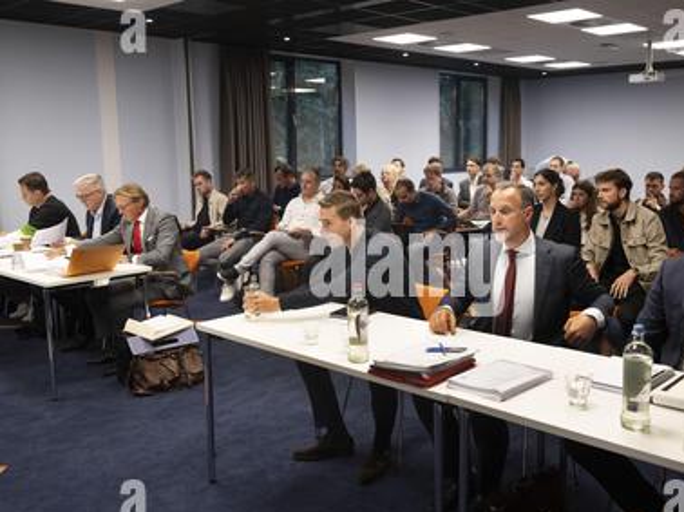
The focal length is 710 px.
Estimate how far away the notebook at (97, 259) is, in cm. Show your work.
Opposite edges: (67, 263), (122, 256)
Actual span ~ 34.4 cm
Apparent span = sqrt((122 - 67)**2 + (263 - 256)**2) = 55 px
Depth = focal length * actual span / apparent span = 710 * 34.4 / 55 = 444.1 cm
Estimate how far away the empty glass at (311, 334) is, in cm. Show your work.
Opposite edges: (311, 320), (311, 345)
Actual span ~ 9.9 cm
Apparent span = 345 - 320 = 25 px
Depth = focal length * actual span / apparent span = 710 * 9.9 / 25 = 281.2 cm
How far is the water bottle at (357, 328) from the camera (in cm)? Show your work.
Opposite edges: (358, 282), (357, 363)
Actual span ~ 30.2 cm
Apparent span = sqrt((358 - 357)**2 + (363 - 282)**2) = 81 px
Depth = focal length * actual span / apparent span = 710 * 30.2 / 81 = 264.7 cm
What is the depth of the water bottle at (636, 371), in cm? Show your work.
Opposite edges: (639, 324), (634, 432)
Actual span ~ 29.8 cm
Apparent span = sqrt((639 - 634)**2 + (432 - 324)**2) = 108 px
Depth = focal length * actual span / apparent span = 710 * 29.8 / 108 = 195.9 cm
